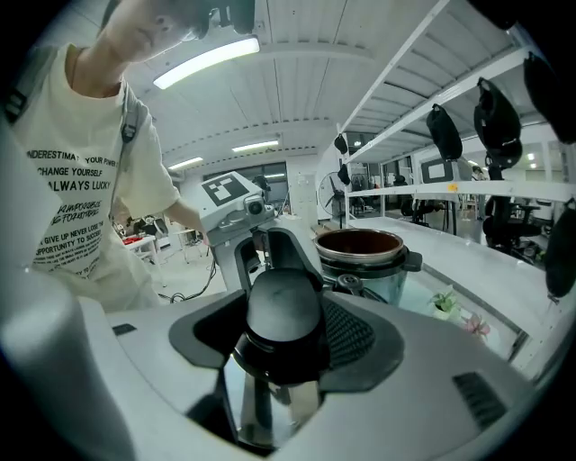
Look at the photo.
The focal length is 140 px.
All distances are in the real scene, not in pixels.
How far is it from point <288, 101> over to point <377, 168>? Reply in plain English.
distance from point <288, 101> to point <377, 168> is roughly 14.9 ft
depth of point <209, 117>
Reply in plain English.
In this image, the depth of point <209, 117> is roughly 6.9 ft.
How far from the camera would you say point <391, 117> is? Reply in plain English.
In this image, the depth of point <391, 117> is roughly 3.4 ft.
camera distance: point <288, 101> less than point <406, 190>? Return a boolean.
false
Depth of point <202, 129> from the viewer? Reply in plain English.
The distance between the lens and point <202, 129> is 8.0 ft.
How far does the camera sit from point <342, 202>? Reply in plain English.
Judging by eye, point <342, 202> is 8.0 ft from the camera.
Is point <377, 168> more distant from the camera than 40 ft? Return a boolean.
false
